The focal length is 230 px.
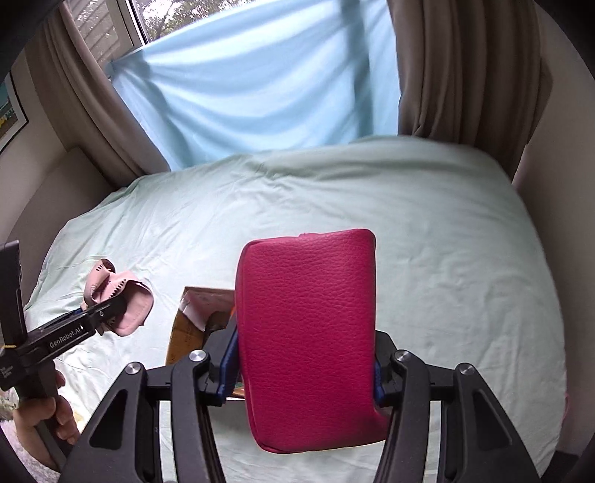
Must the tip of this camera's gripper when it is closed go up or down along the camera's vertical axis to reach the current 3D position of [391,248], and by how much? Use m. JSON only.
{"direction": "up", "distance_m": 0.049}

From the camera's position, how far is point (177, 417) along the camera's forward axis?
45 mm

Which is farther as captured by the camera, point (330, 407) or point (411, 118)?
point (411, 118)

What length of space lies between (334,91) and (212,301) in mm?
851

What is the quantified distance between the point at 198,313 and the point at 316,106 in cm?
85.5

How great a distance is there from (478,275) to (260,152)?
2.476ft

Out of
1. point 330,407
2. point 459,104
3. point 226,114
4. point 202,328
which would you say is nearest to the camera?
point 330,407

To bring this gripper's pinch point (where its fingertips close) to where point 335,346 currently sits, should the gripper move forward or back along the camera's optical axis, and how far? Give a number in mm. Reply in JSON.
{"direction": "back", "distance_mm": 50}

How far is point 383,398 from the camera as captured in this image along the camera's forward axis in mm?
63

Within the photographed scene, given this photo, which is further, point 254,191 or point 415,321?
point 254,191

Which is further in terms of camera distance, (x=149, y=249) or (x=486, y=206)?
(x=149, y=249)

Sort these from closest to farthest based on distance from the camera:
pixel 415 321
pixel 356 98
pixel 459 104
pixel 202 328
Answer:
pixel 415 321
pixel 202 328
pixel 459 104
pixel 356 98

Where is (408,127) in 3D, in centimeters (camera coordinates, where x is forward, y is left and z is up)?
(62.9, -38.4, 43.4)

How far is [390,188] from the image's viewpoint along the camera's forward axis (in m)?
0.550

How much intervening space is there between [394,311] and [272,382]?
1.218ft

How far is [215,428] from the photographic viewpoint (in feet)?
1.047

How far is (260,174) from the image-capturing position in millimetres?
686

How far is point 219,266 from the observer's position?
53.2 centimetres

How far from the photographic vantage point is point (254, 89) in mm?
739

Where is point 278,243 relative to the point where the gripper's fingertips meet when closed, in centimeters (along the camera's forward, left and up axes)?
(-3.2, 0.9, 4.1)

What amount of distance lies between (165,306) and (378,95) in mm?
1027

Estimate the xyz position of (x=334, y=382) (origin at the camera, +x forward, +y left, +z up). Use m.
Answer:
(0.075, -0.014, -0.048)

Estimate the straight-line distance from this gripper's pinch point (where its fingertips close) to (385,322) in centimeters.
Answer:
31.4

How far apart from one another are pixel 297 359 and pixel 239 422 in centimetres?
38.0

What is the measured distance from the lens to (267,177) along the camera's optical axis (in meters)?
0.671

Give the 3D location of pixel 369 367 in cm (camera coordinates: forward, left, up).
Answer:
(7.6, -2.8, -4.3)

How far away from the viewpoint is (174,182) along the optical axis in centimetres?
81.2
